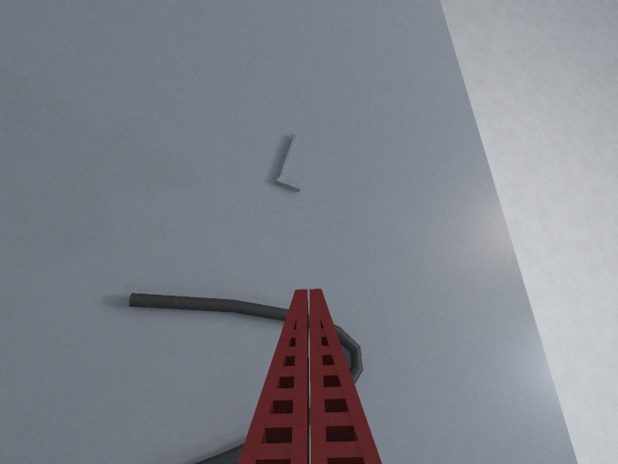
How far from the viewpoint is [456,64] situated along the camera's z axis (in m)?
0.342

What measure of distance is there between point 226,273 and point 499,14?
7.734 ft

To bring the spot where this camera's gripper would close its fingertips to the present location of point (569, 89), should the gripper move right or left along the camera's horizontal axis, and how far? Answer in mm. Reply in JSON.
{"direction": "right", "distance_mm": 1284}

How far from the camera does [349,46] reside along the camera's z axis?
31.2 centimetres

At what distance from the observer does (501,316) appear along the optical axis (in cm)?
24.3

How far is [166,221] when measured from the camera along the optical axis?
0.209 meters

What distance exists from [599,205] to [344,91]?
5.654 feet

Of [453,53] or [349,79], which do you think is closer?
[349,79]

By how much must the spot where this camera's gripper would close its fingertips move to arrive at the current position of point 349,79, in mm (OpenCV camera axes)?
(32, -145, 158)

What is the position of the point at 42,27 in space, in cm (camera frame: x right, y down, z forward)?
(-16.9, -12.9, 23.8)

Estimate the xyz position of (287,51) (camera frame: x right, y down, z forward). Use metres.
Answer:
(-0.016, -0.138, 0.290)

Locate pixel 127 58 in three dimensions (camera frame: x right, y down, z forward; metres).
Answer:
(-0.119, -0.114, 0.247)

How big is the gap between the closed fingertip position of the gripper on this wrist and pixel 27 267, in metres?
0.142

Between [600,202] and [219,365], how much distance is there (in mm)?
1873

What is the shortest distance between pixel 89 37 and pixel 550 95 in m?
2.078

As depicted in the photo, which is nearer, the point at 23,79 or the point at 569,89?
the point at 23,79

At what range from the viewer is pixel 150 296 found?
185mm

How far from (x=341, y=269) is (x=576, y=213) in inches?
64.77

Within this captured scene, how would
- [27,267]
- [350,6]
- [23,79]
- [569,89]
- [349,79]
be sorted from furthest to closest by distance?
[569,89], [350,6], [349,79], [23,79], [27,267]

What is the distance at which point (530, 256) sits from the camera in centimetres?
133.6

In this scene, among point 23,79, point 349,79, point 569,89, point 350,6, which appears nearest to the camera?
point 23,79

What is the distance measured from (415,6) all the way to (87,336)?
384mm

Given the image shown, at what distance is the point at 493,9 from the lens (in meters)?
1.979

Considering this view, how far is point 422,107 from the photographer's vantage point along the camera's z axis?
12.02 inches

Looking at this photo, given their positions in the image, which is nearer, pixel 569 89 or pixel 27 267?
pixel 27 267

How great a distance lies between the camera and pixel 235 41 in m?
0.279
